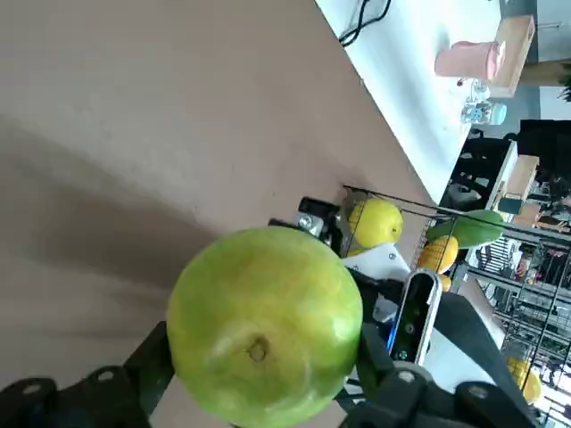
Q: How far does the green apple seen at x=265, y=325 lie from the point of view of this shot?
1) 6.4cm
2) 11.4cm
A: 2) 11.4cm
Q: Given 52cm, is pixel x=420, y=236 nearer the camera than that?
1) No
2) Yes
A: 1) No
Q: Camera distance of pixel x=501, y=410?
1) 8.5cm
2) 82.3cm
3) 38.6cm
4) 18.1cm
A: 1) 8.5cm
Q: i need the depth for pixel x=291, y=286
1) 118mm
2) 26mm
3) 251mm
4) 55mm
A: 1) 118mm
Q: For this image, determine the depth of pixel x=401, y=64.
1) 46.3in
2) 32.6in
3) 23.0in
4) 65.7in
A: 2) 32.6in
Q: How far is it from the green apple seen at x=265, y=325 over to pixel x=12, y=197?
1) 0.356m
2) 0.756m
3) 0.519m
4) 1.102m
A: 1) 0.356m
